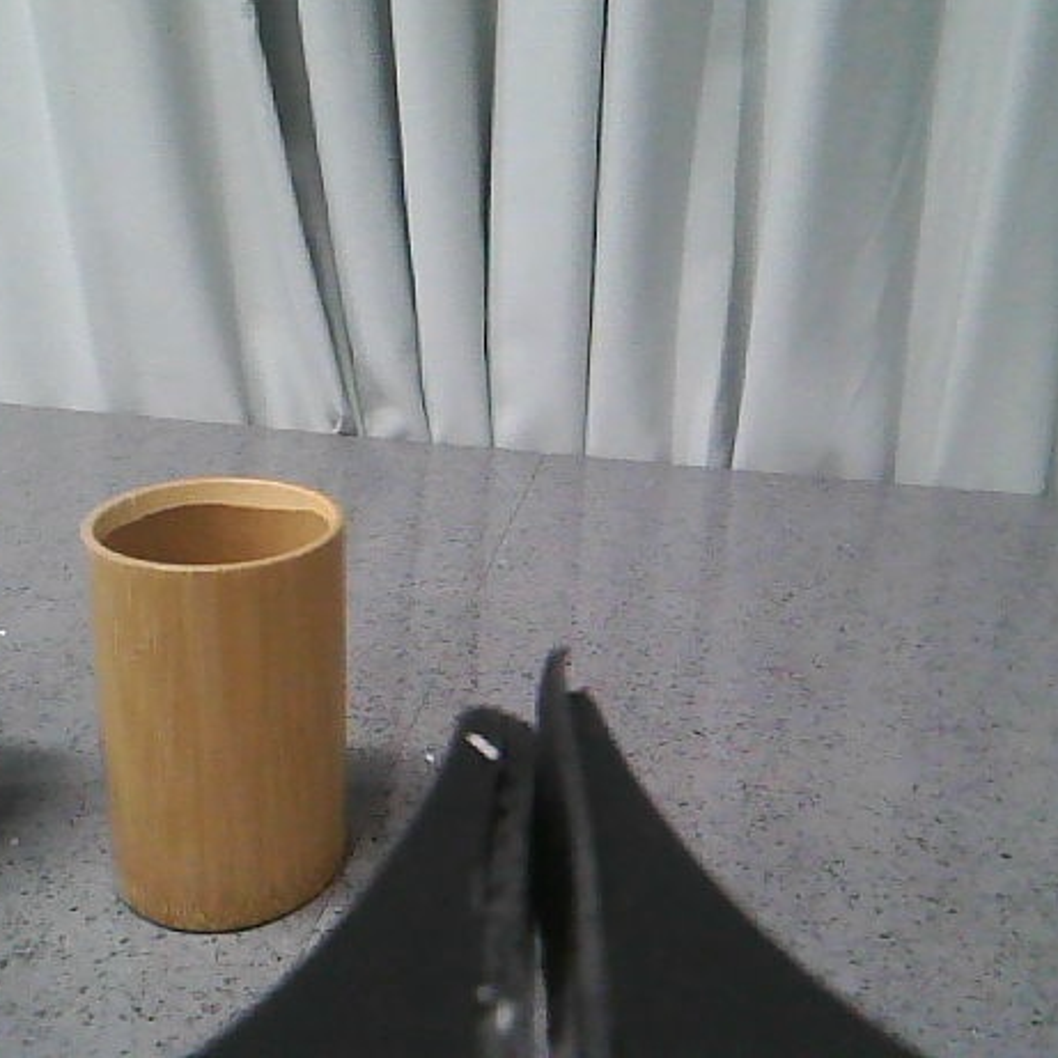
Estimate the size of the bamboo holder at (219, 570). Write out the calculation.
True span ≈ 15.1 cm
Edge pixels: (212, 478), (223, 930)
Span in pixels = √((223 − 212)² + (930 − 478)²) = 452 px
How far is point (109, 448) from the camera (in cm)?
82.1
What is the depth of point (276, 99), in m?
0.78
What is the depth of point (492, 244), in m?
0.81
